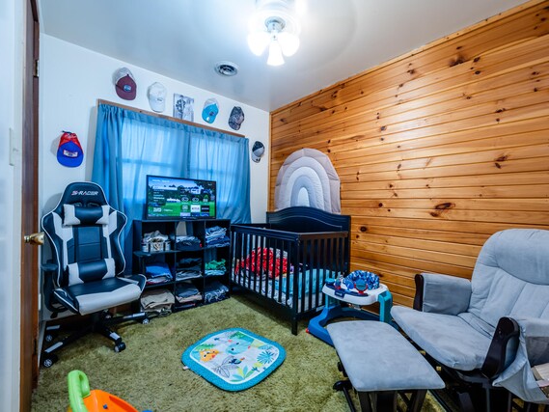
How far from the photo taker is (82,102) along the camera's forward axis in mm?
2491

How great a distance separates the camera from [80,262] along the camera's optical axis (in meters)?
2.23

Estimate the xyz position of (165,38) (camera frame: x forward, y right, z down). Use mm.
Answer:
(2270, -941, -1460)

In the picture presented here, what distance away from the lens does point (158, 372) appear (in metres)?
1.70

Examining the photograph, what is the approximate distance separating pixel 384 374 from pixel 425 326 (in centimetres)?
55

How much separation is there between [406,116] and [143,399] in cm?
284

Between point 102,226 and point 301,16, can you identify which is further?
point 102,226

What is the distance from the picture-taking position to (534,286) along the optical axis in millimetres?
1426

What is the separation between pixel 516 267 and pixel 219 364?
2.01 metres

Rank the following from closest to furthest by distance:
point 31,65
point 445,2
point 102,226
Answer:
point 31,65 < point 445,2 < point 102,226

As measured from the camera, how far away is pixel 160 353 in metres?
1.91

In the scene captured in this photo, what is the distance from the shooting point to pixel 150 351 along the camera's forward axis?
1930 mm

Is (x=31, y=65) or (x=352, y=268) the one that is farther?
(x=352, y=268)

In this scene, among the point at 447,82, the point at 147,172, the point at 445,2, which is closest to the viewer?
the point at 445,2

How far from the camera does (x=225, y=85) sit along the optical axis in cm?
306

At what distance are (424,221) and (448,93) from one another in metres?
1.07

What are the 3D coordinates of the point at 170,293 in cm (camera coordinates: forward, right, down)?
(266, -105, 90)

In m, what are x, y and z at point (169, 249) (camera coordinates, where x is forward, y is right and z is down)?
(2.70, -1.08, 0.45)

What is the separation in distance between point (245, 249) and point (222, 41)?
203 cm

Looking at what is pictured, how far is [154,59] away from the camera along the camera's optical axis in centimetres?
262

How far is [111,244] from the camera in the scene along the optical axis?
95.7 inches

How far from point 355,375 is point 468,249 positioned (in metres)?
1.45

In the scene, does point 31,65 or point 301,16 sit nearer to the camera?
point 31,65
